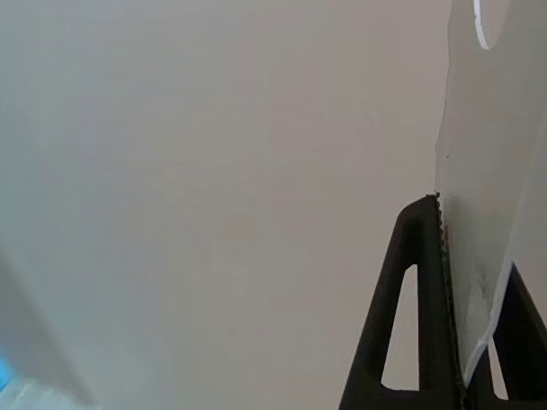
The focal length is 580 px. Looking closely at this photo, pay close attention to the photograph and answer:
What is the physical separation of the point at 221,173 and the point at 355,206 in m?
0.10

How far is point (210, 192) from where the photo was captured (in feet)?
1.21

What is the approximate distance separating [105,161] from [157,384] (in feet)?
1.15

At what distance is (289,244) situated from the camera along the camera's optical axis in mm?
337

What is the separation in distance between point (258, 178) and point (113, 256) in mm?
266

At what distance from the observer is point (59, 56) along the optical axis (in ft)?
1.31

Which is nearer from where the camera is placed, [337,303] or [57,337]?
[337,303]

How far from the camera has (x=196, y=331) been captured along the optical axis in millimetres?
514

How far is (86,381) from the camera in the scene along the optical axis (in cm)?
98.5

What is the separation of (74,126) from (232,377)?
0.791 feet

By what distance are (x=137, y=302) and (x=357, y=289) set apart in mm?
318

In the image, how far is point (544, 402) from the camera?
0.08 metres

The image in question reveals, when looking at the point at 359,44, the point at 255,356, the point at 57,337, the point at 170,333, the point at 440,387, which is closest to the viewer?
the point at 440,387

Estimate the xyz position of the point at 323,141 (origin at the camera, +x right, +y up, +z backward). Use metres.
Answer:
(0.023, 0.029, -0.270)

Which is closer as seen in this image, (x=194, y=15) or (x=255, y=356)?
(x=194, y=15)

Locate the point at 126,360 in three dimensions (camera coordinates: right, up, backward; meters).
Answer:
(-0.174, -0.189, -0.733)

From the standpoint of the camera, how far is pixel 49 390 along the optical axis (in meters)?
1.23

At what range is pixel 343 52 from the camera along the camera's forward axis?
233 millimetres

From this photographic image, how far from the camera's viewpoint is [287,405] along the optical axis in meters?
0.47

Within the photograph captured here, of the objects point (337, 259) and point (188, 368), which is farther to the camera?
point (188, 368)

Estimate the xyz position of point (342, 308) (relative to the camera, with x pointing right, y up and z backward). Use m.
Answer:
(0.040, -0.061, -0.336)

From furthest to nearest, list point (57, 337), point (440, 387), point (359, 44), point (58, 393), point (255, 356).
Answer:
point (58, 393) > point (57, 337) > point (255, 356) > point (359, 44) > point (440, 387)

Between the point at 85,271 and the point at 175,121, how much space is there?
0.33m
